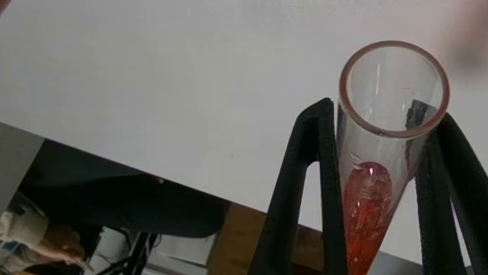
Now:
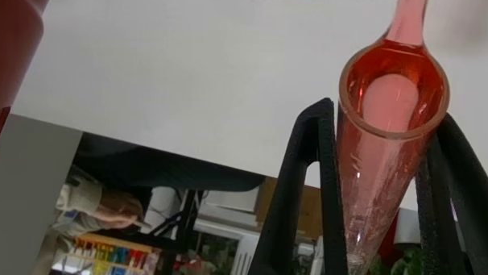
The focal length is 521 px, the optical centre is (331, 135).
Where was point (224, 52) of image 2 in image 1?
[202, 41]
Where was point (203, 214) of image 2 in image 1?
[151, 264]
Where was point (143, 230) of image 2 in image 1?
[86, 273]
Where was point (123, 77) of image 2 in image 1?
[92, 68]
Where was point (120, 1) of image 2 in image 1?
out of view
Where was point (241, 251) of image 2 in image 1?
out of view
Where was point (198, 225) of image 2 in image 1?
out of view
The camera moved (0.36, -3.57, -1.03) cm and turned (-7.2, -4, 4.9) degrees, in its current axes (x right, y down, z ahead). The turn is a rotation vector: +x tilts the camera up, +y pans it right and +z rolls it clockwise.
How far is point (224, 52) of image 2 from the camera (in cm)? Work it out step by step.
In image 1: (202, 41)
Lens distortion: small
Corrected for the turn = (202, 41) rotated by (7.2, 4, -4.9) degrees = (226, -16)
Shift in y = -16 - 52 = -68 px
Pixels from centre = -16 - 135 = -151 px
Depth = (focal length * move down - pixels from centre * move ahead) / shift = (521 * (-3.57) - (-151) * (-1.03)) / (-68) = (-1859.97 - 155.53) / (-68) = -2015.5 / (-68) = 29.6 cm
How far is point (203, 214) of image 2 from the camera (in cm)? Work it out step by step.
In image 1: (151, 264)
Lens distortion: small
Corrected for the turn = (151, 264) rotated by (7.2, 4, -4.9) degrees = (203, 207)
Shift in y = 207 - 214 = -7 px, too small to triangulate
Depth: about 283.5 cm
